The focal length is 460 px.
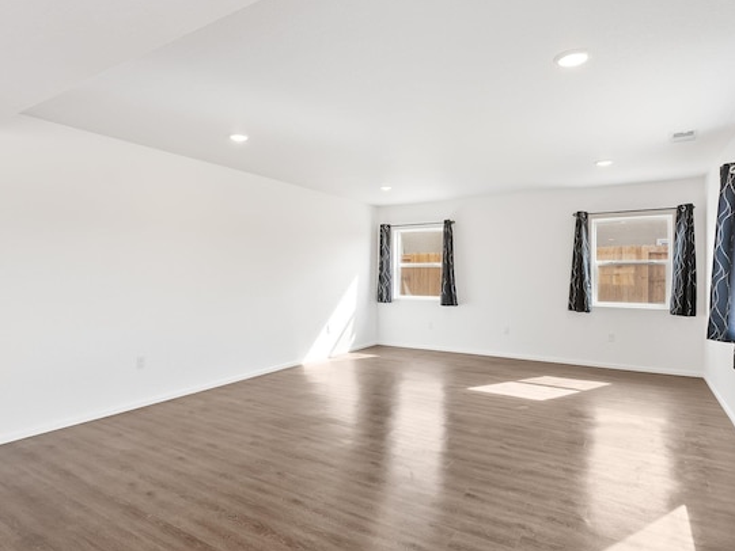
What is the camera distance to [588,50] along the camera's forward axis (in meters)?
2.42

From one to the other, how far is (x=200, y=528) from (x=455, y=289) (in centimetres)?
560

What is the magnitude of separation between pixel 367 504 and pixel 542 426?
6.40 feet

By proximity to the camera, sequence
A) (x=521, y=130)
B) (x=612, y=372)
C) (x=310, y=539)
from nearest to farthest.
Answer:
(x=310, y=539)
(x=521, y=130)
(x=612, y=372)

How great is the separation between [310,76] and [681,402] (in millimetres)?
4549

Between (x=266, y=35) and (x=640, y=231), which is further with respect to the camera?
(x=640, y=231)

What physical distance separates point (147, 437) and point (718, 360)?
5.31m

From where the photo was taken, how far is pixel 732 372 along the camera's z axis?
3.94 metres

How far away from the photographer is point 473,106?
3.19 metres

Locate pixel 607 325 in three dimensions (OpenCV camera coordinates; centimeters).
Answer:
(320, 66, 623)

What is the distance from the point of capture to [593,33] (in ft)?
7.39

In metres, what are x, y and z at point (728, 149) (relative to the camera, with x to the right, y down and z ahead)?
(3.16, -1.10, 4.14)

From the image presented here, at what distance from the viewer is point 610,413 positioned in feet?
13.7

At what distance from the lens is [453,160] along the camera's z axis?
4.74 metres

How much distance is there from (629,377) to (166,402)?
5245 mm

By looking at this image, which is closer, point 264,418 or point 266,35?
point 266,35

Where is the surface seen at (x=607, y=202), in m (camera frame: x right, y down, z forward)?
(3.18, -0.96, 6.19)

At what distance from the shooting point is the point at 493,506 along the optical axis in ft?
8.05

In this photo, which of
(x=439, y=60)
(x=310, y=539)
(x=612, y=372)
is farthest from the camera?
(x=612, y=372)

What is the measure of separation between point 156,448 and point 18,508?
899 mm

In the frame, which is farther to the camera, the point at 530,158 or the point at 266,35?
the point at 530,158

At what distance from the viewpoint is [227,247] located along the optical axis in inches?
198

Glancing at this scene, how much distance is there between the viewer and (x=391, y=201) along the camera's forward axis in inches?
295
